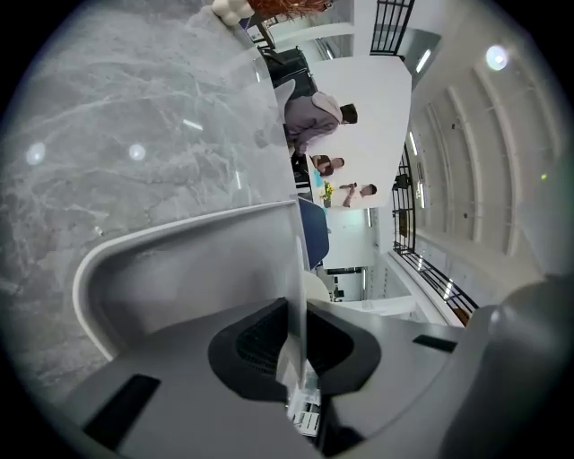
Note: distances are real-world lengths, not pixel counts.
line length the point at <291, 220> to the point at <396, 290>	4.064 m
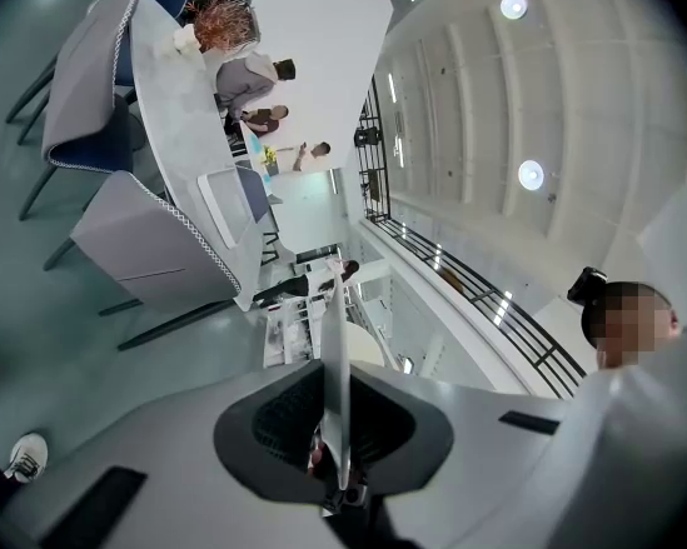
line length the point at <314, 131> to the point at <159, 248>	3.414 m
